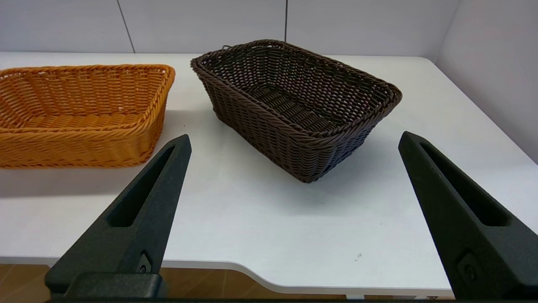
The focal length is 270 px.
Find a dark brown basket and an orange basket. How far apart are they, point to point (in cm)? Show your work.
Dark brown basket: pixel (294, 105), depth ≈ 47.5 cm
Orange basket: pixel (79, 113), depth ≈ 46.0 cm
Offset across the image ≈ 36.8 cm
Depth offset = 47.5 − 46.0 = 1.5 cm
Distance = √(offset across the image² + depth offset²) = √(36.8² + 1.5²) = 36.8 cm
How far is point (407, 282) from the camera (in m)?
0.242
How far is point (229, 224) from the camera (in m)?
0.294
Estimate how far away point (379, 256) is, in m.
0.262
